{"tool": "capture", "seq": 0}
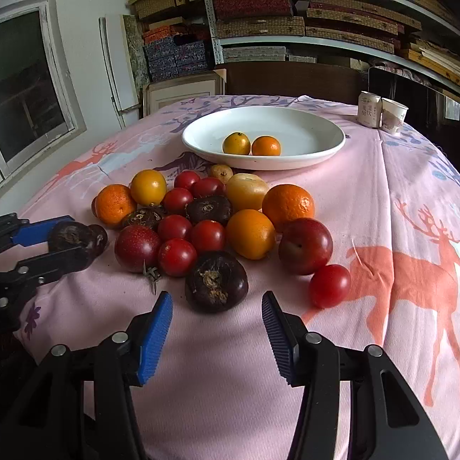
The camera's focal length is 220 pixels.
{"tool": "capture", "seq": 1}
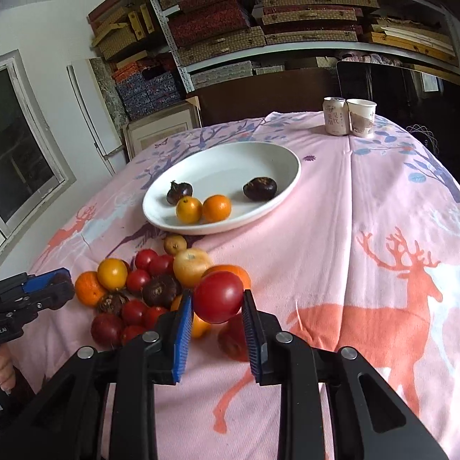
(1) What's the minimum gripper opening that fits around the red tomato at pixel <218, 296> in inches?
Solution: 1.0
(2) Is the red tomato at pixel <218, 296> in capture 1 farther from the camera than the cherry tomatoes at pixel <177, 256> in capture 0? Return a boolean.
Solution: False
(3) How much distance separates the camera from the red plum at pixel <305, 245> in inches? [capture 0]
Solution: 5.4
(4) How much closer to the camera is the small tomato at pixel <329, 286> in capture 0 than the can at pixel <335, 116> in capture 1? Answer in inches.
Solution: 10.5
